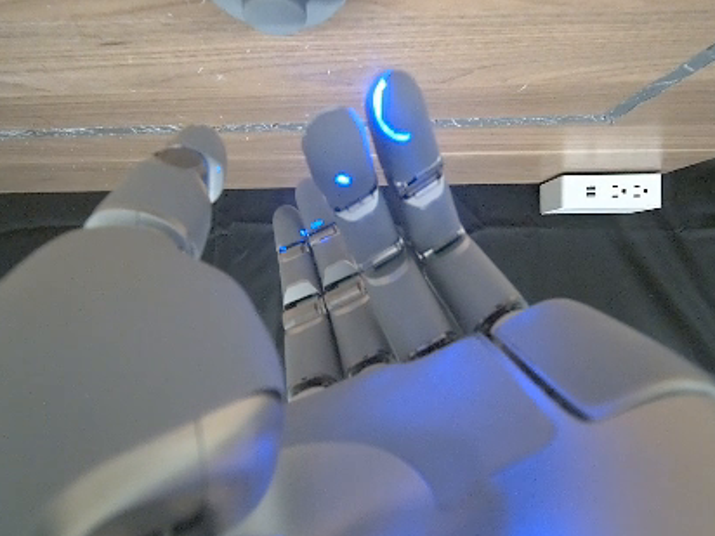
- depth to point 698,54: 24.1 centimetres.
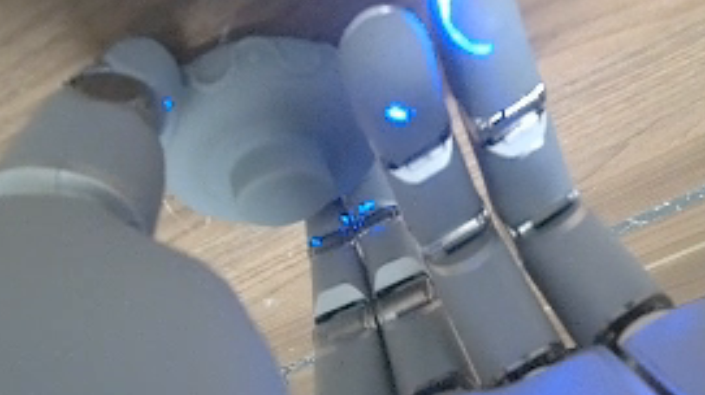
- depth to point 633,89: 16.8 centimetres.
